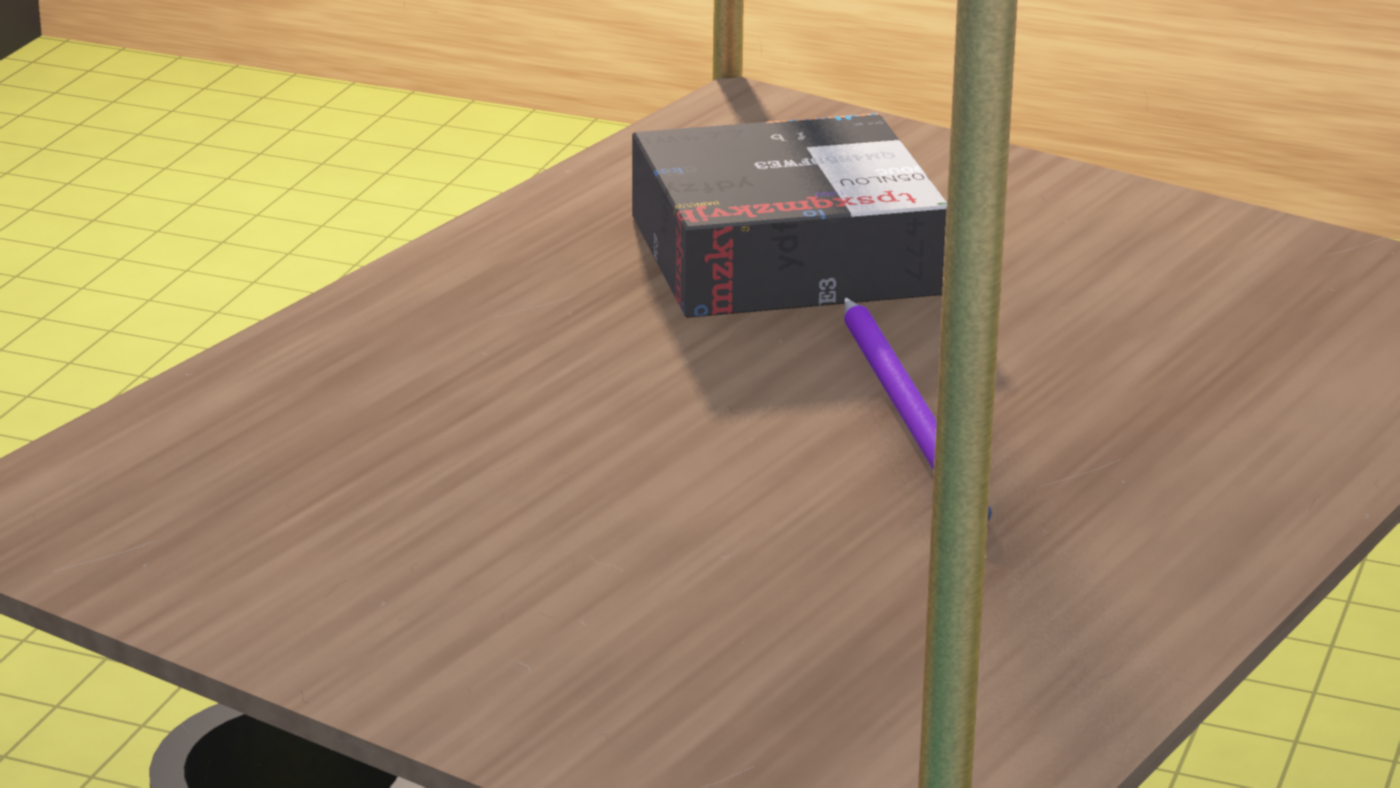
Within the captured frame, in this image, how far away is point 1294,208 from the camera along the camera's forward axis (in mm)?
1641

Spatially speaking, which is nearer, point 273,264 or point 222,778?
point 222,778

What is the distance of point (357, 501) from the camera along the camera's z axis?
788 mm

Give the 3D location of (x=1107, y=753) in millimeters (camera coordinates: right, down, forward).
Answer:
(90, 79, 689)

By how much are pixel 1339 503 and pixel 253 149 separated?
3.368ft

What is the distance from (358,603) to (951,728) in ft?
0.66

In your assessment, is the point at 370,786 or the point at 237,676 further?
the point at 370,786

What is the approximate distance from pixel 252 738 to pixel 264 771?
16mm

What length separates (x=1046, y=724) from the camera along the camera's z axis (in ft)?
2.29

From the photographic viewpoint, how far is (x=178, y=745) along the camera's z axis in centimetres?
110.4

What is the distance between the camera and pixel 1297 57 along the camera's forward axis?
1.61 metres

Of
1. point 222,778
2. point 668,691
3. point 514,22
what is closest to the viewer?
point 668,691

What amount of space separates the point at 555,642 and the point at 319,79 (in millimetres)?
1130

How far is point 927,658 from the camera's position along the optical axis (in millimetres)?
585

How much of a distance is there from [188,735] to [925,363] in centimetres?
37.0

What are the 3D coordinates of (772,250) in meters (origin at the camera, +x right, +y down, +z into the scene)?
(0.020, -0.040, 0.882)

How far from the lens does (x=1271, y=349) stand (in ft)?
2.86

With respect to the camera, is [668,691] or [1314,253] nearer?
[668,691]

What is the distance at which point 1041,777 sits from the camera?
0.68 m

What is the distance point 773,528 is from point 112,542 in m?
0.16

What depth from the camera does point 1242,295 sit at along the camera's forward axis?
904 mm

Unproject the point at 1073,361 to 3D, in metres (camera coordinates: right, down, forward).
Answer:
(0.103, -0.009, 0.864)

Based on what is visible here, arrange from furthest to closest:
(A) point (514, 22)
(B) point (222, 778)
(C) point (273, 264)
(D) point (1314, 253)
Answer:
(A) point (514, 22), (C) point (273, 264), (B) point (222, 778), (D) point (1314, 253)
